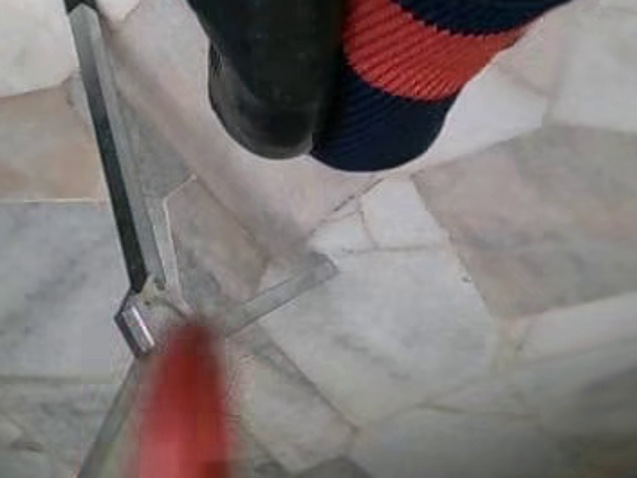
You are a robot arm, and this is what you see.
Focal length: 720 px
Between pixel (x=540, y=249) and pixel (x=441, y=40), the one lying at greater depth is pixel (x=540, y=249).
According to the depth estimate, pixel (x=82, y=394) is 98.2 cm from the camera.
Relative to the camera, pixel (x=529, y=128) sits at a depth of 74.3 cm.
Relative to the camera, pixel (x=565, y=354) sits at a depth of 91.3 cm.
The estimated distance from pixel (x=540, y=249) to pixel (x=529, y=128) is 15.7 cm.
